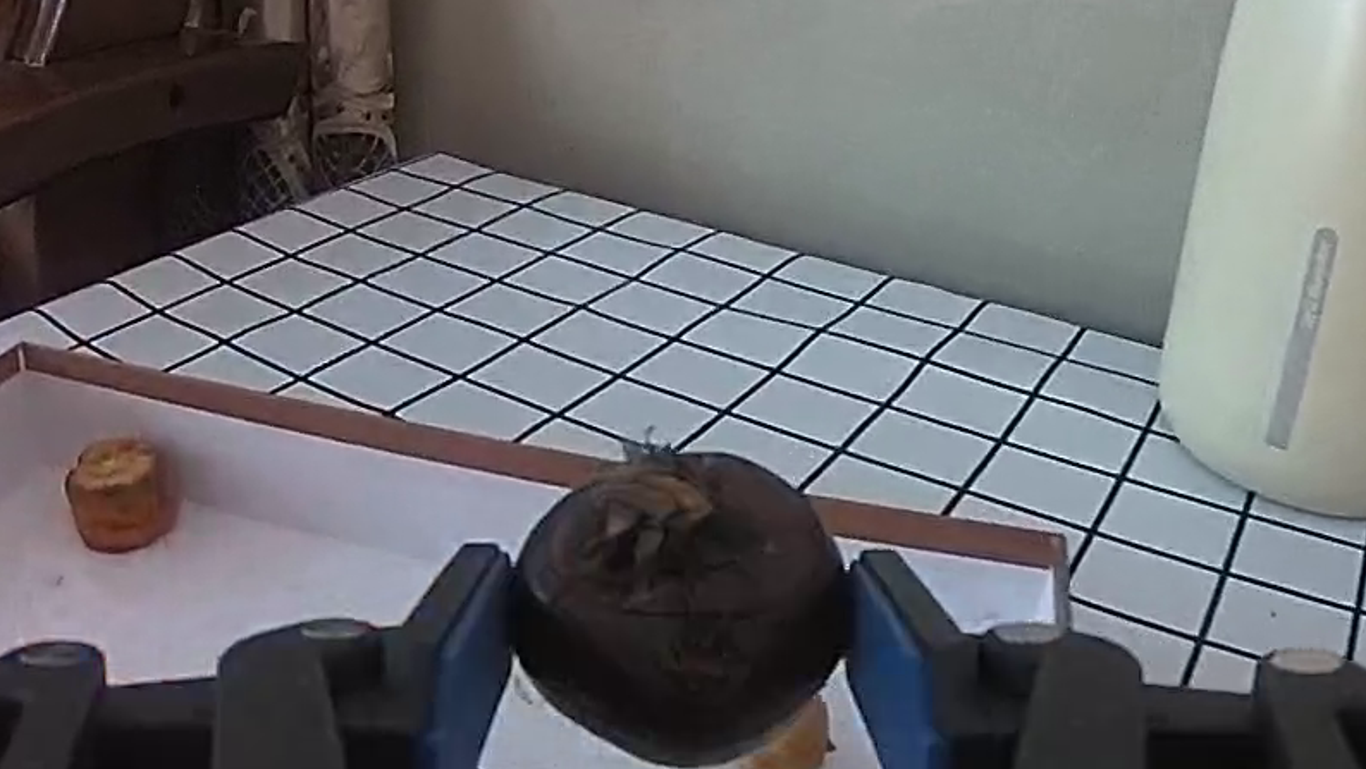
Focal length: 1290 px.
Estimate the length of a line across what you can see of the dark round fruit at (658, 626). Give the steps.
Real size ≈ 3.5 cm
Opposite edges: (568, 717), (795, 490)
Apparent size = √((795 - 568)² + (717 - 490)²) = 321 px
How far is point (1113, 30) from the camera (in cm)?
55.8
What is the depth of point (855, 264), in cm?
66.5
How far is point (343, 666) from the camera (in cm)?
9.5
